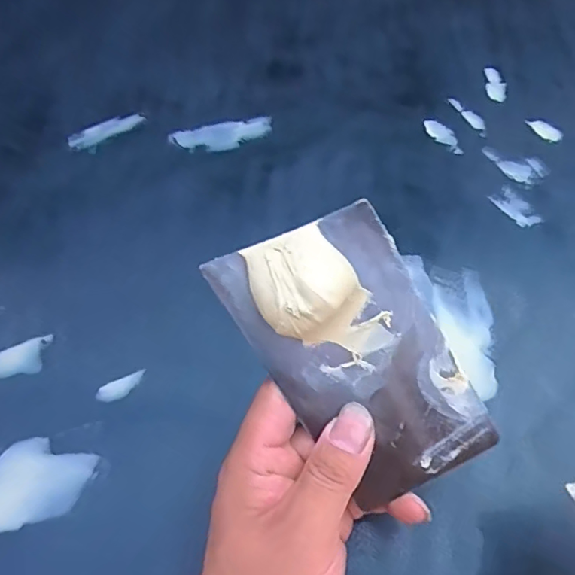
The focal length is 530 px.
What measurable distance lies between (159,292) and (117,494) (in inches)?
5.26

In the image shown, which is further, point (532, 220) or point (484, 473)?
point (532, 220)

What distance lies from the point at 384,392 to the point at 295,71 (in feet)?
1.113

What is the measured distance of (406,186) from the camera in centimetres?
39.0

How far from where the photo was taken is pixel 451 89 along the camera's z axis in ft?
1.458

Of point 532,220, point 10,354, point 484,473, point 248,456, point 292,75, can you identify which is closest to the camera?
point 248,456

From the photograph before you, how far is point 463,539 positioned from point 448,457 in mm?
72

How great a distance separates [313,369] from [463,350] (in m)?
0.137

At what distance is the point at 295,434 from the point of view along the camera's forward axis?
24.3cm

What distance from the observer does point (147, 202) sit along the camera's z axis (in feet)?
1.298

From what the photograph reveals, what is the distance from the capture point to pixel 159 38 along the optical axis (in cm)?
50.2

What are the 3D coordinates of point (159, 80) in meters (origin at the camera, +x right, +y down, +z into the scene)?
(-0.113, -0.183, 0.468)

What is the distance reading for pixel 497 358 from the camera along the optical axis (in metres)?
0.326

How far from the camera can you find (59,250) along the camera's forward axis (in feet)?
1.248

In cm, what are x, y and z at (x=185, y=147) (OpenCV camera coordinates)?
(-8.1, -11.2, 42.0)

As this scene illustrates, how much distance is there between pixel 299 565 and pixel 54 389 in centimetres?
20.0

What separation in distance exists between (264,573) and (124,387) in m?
0.165

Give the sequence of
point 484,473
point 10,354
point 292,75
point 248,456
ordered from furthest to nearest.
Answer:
point 292,75 > point 10,354 > point 484,473 > point 248,456

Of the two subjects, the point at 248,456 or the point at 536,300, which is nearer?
the point at 248,456

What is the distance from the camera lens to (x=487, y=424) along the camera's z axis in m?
0.239

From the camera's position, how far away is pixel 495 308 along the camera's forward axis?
0.342 m

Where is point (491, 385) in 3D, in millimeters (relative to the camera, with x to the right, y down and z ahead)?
(122, 59, 317)

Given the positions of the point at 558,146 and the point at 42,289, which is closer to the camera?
the point at 42,289
